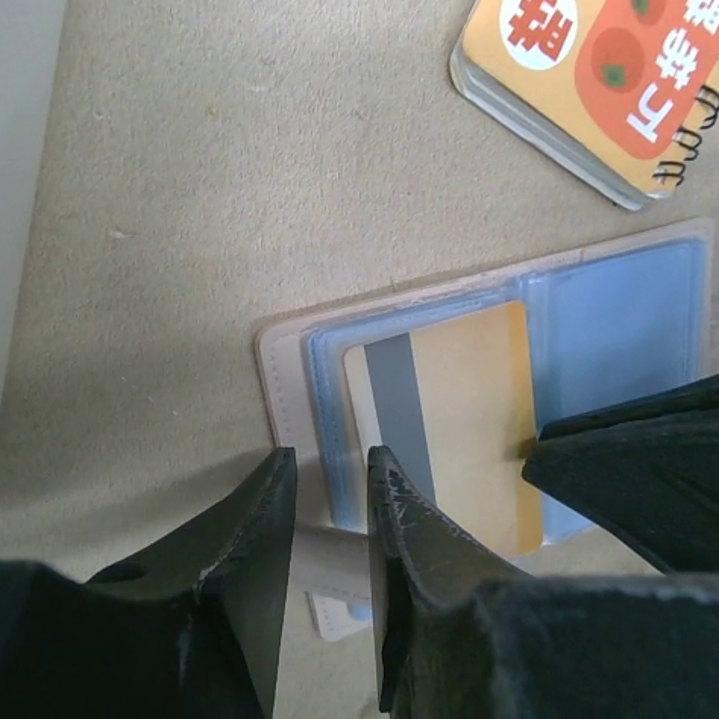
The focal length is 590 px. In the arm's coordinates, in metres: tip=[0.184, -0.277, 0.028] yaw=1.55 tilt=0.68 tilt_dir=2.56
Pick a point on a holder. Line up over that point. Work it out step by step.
Holder: at (281, 378)
Where the gripper would land: (311, 437)
Gap right in the picture ≈ -0.008 m
Gap up in the picture ≈ 0.018 m
Picture right, in the arm's axes = (cos(yaw), sin(yaw)) = (cos(1.55), sin(1.55)) = (0.021, 1.000)
Picture up, in the arm's axes = (-sin(yaw), cos(yaw)) = (-1.000, 0.021)
Move = gap right * picture right + gap up * picture up = -0.008 * (0.021, 1.000) + 0.018 * (-1.000, 0.021) = (-0.018, -0.008) m
Goal = tip + move = (0.184, -0.277) + (-0.018, -0.008) = (0.166, -0.285) m
Length of the move = sqrt((-0.018)^2 + (-0.008)^2) = 0.01970 m
Lined up to begin with (within 0.02 m)? 0.01970 < 0.02, so yes
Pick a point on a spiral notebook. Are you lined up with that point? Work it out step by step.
Spiral notebook: at (615, 82)
Where the gripper would land: (311, 437)
Gap right in the picture ≈ 0.081 m
Gap up in the picture ≈ 0.094 m
Picture right, in the arm's axes = (cos(yaw), sin(yaw)) = (cos(1.55), sin(1.55)) = (0.021, 1.000)
Picture up, in the arm's axes = (-sin(yaw), cos(yaw)) = (-1.000, 0.021)
Move = gap right * picture right + gap up * picture up = 0.081 * (0.021, 1.000) + 0.094 * (-1.000, 0.021) = (-0.092, 0.083) m
Goal = tip + move = (0.184, -0.277) + (-0.092, 0.083) = (0.092, -0.194) m
Length of the move = sqrt((-0.092)^2 + 0.083^2) = 0.124 m
Lined up (within 0.02 m)? 0.124 >= 0.02, so no
